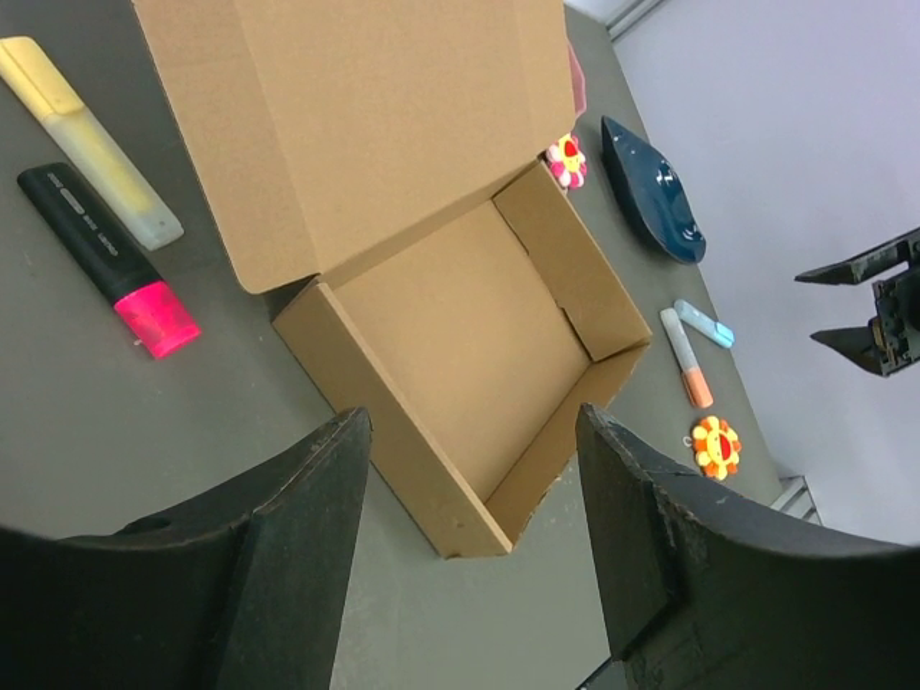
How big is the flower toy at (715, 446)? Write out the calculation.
Actual size ≈ 6.7 cm
Opposite edges: (701, 420), (731, 474)
Size in pixels = √((731 − 701)² + (474 − 420)²) = 62 px
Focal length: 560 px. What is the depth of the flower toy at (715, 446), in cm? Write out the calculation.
Distance from the camera = focal length × actual size ÷ size in pixels = 560 × 6.7 ÷ 62 = 60.5 cm
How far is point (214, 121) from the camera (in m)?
0.22
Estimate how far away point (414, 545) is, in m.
0.34
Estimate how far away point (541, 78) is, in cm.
44.4
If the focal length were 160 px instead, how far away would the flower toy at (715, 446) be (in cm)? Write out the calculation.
Distance from the camera = focal length × actual size ÷ size in pixels = 160 × 6.7 ÷ 62 = 17.3 cm
